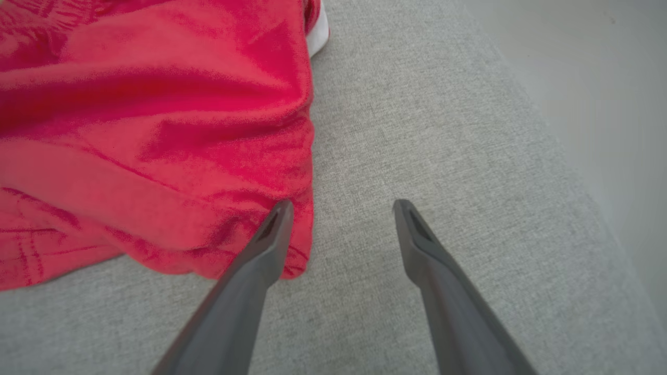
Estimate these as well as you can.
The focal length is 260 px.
the spot at pixel column 453, row 305 z distance from camera: 6.2 centimetres
